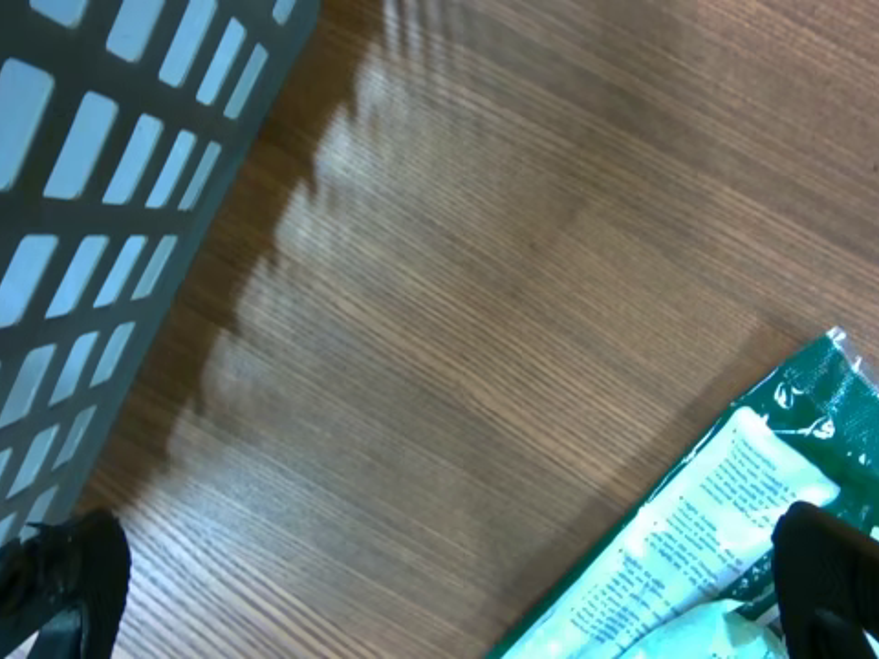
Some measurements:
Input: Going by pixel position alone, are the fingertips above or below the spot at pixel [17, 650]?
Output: above
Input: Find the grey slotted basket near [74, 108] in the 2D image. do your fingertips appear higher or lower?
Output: lower
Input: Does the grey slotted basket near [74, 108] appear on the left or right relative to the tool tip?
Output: left
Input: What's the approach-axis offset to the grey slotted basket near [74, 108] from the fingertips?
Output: approx. 3.1 inches
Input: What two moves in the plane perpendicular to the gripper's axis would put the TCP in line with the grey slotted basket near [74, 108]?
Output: left 3.6 inches, up 2.3 inches
